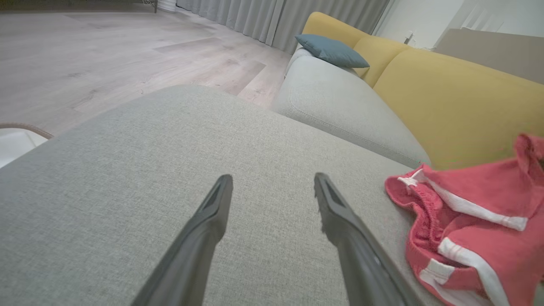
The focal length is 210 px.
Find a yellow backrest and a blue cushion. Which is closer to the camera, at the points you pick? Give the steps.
Yellow backrest: pixel (446, 93), depth ~ 80.0 cm
Blue cushion: pixel (331, 51), depth ~ 151.2 cm
Compare the depths: 80.0 < 151.2
Closer: yellow backrest
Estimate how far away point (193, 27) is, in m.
2.43
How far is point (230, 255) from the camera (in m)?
0.18
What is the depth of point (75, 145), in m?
0.22
